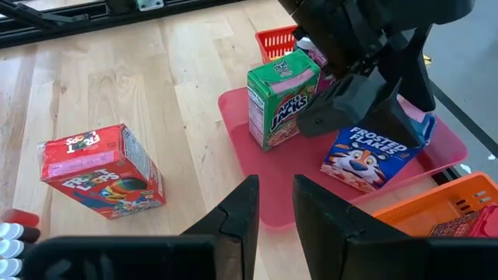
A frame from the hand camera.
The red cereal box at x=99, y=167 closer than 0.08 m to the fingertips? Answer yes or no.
no

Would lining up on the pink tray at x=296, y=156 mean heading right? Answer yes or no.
yes

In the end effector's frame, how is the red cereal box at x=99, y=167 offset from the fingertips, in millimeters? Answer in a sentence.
Using the gripper's own axes, the move from the fingertips to the red cereal box at x=99, y=167 is 142 mm left, 43 mm down and 100 mm forward.

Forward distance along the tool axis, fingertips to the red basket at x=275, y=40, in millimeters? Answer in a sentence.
Ignoring sideways offset, the red basket at x=275, y=40 is ahead of the fingertips along the approach axis by 365 mm.

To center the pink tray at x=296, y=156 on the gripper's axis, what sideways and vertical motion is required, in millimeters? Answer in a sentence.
In the gripper frame, pointing the fingers straight at the pink tray at x=296, y=156 calls for a shift of 54 mm right and 90 mm down.

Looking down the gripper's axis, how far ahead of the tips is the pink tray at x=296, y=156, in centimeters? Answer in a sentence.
In the pointing direction, the distance still to close between the jaws and the pink tray at x=296, y=156 is 22.9 cm.

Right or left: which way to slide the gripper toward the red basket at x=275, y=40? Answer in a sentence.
The lateral correction needed for the red basket at x=275, y=40 is to the right.

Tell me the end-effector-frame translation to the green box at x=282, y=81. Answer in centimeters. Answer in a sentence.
In the end effector's frame, the offset from the fingertips to the green box at x=282, y=81 is 2.4 cm right, 2.1 cm up and 18.0 cm forward.

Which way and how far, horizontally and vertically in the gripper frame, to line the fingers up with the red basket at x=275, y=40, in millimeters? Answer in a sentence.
To center the red basket at x=275, y=40 on the tool axis, the gripper moves 32 mm right and 66 mm up.

